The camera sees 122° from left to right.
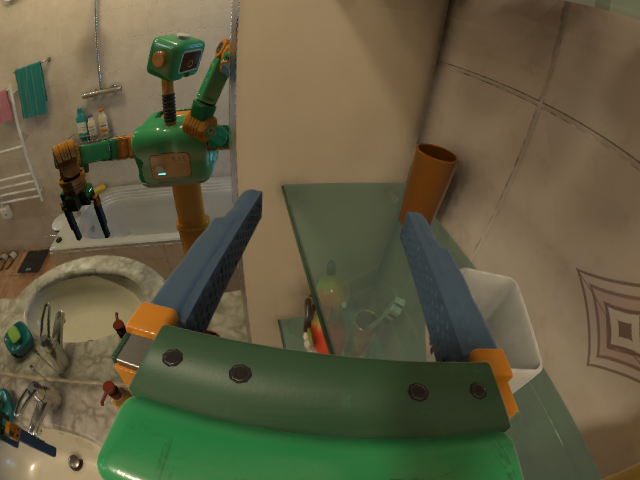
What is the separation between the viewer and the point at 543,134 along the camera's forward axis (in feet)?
0.629

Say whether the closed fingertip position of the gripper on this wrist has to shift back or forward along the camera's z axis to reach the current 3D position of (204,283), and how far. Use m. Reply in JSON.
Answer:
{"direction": "back", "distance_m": 0.076}

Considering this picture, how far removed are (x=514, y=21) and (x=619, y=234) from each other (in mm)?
207

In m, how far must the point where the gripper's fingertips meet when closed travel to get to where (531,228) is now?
0.186

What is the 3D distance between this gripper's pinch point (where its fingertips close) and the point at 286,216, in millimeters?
249

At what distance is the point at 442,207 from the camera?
0.346 m

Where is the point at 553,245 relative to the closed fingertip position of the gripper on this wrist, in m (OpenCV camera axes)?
(0.186, 0.019, 0.028)

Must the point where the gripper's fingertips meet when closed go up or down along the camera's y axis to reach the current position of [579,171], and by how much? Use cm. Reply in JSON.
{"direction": "up", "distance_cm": 3.7}

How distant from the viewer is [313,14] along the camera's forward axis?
0.248 metres

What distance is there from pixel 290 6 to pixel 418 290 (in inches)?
11.40

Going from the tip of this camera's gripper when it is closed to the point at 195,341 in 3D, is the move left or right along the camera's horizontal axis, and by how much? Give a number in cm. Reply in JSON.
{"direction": "left", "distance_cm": 3.5}

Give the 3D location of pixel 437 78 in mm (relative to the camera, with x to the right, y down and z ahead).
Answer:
(146, -201, 316)

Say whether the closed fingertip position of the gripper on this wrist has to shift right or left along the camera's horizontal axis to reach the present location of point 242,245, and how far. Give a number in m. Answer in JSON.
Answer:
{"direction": "left", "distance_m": 0.042}

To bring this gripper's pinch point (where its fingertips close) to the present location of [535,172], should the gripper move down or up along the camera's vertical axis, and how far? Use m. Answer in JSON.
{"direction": "up", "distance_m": 0.043}

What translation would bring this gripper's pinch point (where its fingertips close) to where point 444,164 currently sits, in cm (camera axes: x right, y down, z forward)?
(11.3, -5.8, 10.0)

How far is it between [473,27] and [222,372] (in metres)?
0.363

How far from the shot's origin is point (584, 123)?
0.150 m

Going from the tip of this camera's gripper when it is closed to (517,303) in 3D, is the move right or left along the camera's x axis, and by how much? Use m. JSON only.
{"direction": "right", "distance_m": 0.126}

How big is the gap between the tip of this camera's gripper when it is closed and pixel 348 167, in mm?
232

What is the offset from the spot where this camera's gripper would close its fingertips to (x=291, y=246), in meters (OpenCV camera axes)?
(-0.050, 0.024, 0.281)
